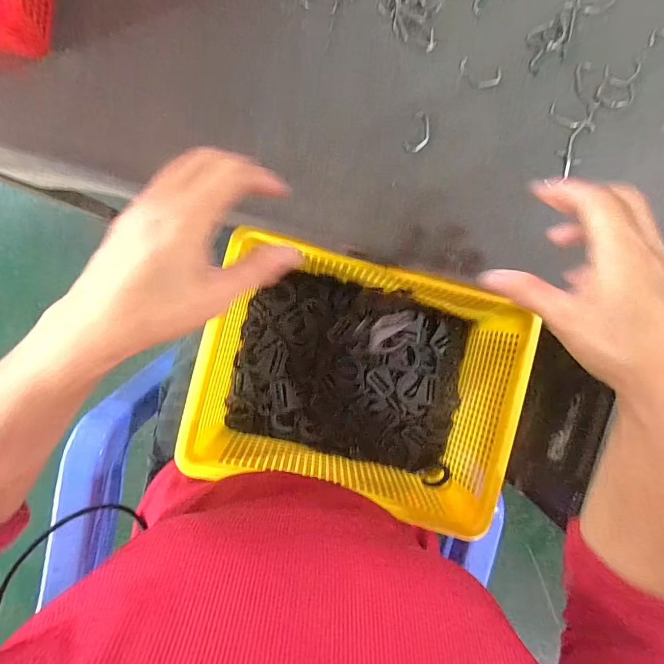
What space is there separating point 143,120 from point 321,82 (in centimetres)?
14.1

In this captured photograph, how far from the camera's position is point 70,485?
1.217 ft

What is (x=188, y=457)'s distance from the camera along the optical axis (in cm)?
34.5

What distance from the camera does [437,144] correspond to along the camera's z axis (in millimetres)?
314

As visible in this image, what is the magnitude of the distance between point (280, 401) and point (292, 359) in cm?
4.5

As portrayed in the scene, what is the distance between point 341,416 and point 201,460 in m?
0.148

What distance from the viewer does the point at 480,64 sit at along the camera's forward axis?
311mm

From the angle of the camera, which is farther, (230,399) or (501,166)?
(230,399)

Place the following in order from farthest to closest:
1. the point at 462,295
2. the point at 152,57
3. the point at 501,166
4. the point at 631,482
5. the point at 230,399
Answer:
the point at 230,399, the point at 462,295, the point at 501,166, the point at 152,57, the point at 631,482

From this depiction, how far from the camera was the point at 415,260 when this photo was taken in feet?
1.066

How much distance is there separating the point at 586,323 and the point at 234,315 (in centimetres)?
31.1

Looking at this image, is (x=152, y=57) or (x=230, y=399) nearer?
(x=152, y=57)

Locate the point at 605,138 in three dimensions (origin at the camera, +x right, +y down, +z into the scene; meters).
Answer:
(0.235, -0.166, 0.326)

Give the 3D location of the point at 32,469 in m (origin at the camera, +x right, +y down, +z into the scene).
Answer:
(-0.188, 0.087, 0.238)

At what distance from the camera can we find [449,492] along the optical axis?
404 mm

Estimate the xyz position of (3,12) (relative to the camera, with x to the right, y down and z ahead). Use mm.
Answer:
(-192, -187, 222)

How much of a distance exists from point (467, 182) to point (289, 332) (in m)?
0.219

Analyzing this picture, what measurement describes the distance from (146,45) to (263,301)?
0.227 m

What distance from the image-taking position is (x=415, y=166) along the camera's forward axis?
0.313 m

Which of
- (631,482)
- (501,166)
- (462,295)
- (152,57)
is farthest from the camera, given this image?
(462,295)

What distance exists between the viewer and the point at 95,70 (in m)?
0.278

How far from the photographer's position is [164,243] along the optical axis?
187 mm

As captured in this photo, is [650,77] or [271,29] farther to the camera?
[650,77]
